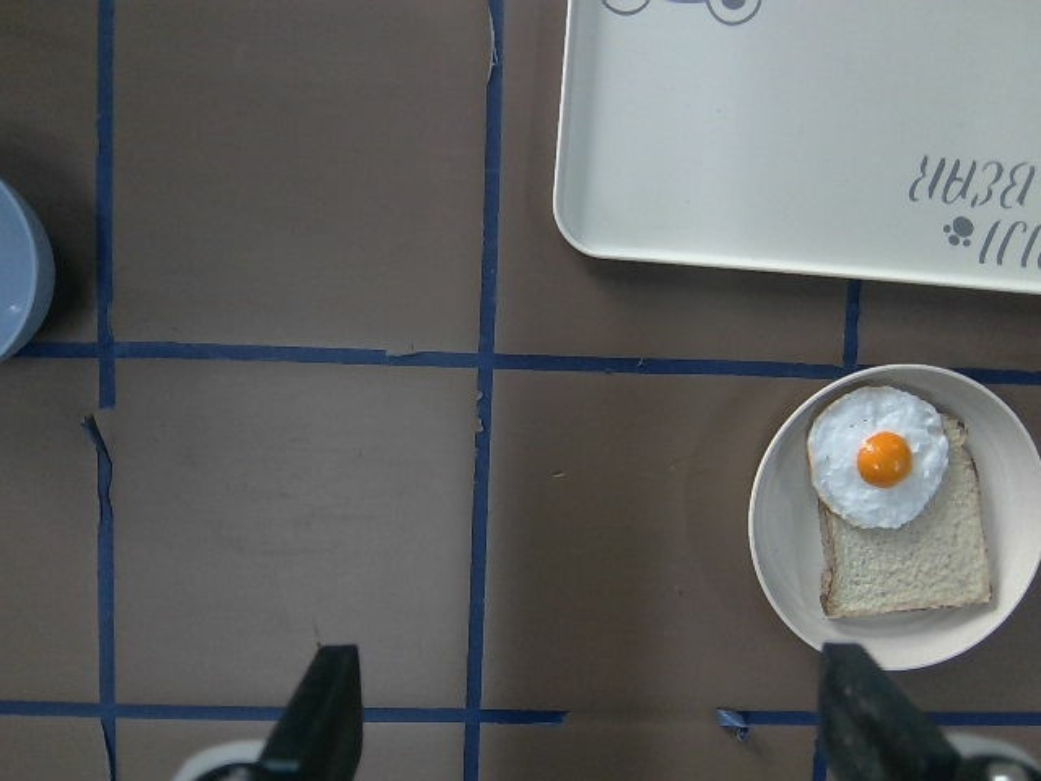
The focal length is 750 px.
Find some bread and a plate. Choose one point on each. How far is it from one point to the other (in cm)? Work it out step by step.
Bread: at (919, 565), depth ≈ 49.4 cm
Plate: at (916, 638), depth ≈ 50.1 cm
Offset across the image ≈ 5.1 cm
Depth offset = 50.1 − 49.4 = 0.7 cm
Total distance = √(offset across the image² + depth offset²) = √(5.1² + 0.7²) = 5.1 cm
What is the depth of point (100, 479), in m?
0.486
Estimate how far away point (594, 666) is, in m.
0.509
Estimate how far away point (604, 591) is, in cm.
50.6
